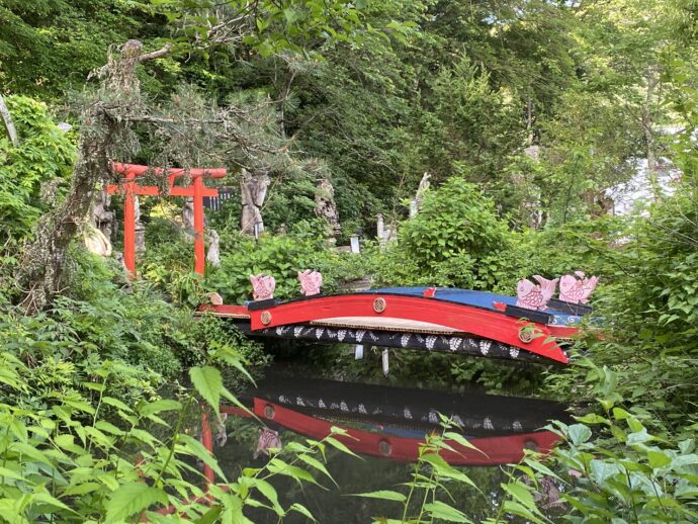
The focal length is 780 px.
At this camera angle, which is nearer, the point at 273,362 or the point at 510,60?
the point at 273,362

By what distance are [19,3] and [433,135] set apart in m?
7.07

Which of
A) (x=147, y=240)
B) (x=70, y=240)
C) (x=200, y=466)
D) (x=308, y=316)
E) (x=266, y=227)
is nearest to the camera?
(x=200, y=466)

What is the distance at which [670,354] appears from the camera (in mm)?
3133

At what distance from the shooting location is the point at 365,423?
711 cm

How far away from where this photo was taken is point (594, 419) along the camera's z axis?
1.68 meters

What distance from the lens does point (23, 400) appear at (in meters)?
4.88

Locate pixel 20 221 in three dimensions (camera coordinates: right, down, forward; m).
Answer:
(-3.09, -0.39, 7.32)

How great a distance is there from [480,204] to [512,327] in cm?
276

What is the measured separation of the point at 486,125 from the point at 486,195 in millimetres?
1239

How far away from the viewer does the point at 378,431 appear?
6.86m

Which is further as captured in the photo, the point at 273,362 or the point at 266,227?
the point at 266,227

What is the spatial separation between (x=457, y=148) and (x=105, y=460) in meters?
12.7

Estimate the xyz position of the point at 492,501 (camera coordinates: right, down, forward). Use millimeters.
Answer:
(880, 1471, 4781)

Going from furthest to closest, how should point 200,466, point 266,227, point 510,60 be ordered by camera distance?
point 510,60, point 266,227, point 200,466

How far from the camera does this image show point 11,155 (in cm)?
753

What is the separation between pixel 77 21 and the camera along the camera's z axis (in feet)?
41.5

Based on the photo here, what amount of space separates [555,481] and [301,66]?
33.0 ft

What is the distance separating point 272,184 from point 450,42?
705cm

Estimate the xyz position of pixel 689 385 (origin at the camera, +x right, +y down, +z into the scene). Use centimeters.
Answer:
(118, 43, 269)

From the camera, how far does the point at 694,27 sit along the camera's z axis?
401 inches

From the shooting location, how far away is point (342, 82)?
16.4 m

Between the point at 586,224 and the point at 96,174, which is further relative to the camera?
the point at 96,174
